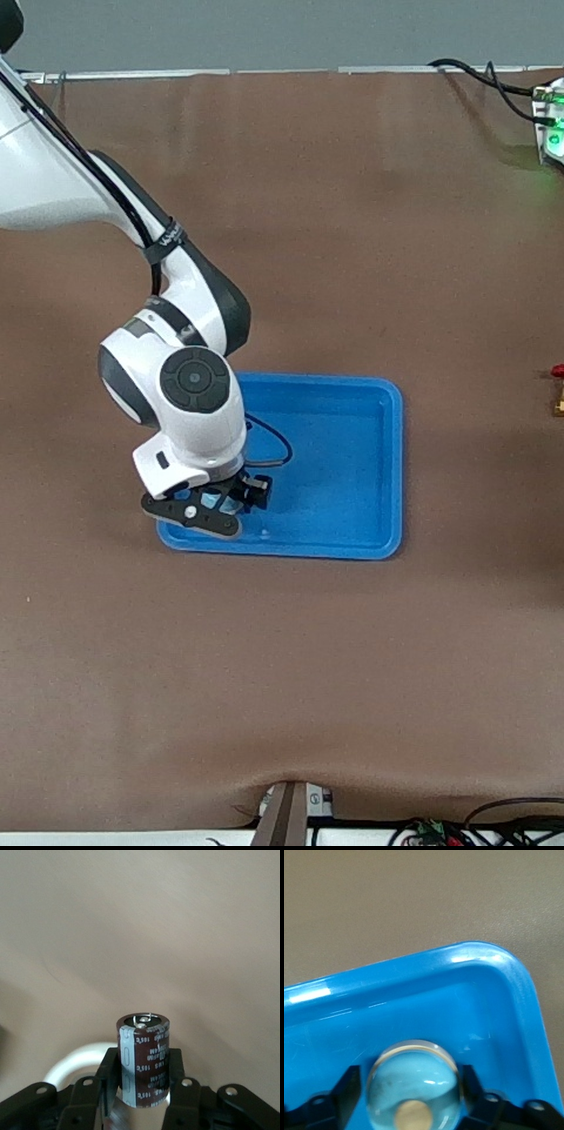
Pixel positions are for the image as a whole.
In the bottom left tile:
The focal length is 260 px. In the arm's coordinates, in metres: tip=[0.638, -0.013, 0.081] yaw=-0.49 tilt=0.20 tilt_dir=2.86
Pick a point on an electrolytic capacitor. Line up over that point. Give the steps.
Electrolytic capacitor: pixel (143, 1058)
Going straight down, the gripper lands at: (143, 1071)
Gap right in the picture ≈ 0.007 m
Gap up in the picture ≈ 0.022 m
Picture right, in the arm's axes = (cos(yaw), sin(yaw)) = (cos(-0.49), sin(-0.49)) = (0.882, -0.471)
Picture up, in the arm's axes = (-sin(yaw), cos(yaw)) = (0.471, 0.882)
Move = gap right · picture right + gap up · picture up = 0.007 · (0.882, -0.471) + 0.022 · (0.471, 0.882) = (0.017, 0.016) m
Goal = tip + move = (0.638, -0.013) + (0.017, 0.016) = (0.655, 0.003) m
Length of the move = √(0.017² + 0.016²) = 0.023 m
Lined up to begin with (within 0.02 m)? 0.023 ≥ 0.02, so no
